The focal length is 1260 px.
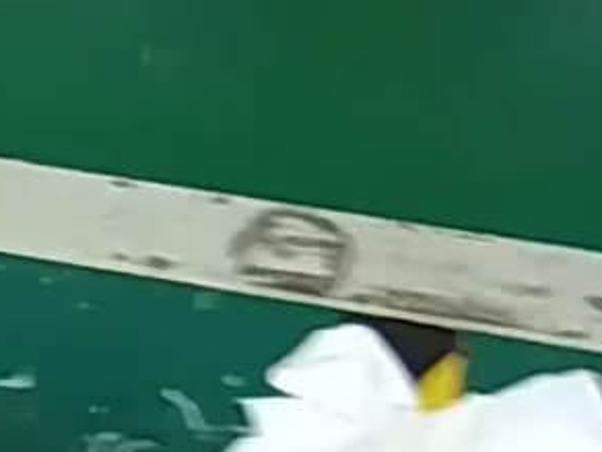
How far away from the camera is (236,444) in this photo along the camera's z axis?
37.5 centimetres

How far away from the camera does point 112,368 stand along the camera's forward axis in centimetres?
39.2

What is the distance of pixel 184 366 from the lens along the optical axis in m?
0.393

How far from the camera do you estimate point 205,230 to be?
434 mm

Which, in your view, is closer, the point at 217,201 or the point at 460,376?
the point at 460,376

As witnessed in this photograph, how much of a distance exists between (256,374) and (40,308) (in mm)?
75

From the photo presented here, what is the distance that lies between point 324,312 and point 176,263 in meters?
0.055

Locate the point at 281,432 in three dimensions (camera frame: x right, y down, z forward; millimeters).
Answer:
(-6, 62, 376)

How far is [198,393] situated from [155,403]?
14 millimetres

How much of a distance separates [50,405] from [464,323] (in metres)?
0.134

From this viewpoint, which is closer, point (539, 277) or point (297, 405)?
point (297, 405)

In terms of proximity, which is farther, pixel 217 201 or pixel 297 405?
pixel 217 201

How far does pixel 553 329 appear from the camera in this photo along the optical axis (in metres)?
0.409

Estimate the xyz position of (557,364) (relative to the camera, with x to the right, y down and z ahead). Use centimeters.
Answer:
(8.1, 4.4, 40.5)

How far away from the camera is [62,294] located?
0.411 m

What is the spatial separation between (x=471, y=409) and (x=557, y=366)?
0.121ft

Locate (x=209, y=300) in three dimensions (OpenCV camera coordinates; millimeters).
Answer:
(-30, 24, 411)

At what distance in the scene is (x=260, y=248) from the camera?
427mm

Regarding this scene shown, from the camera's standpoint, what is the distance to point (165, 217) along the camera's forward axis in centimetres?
43.7

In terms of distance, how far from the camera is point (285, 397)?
38.3 centimetres

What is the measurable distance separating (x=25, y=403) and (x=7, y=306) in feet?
0.126
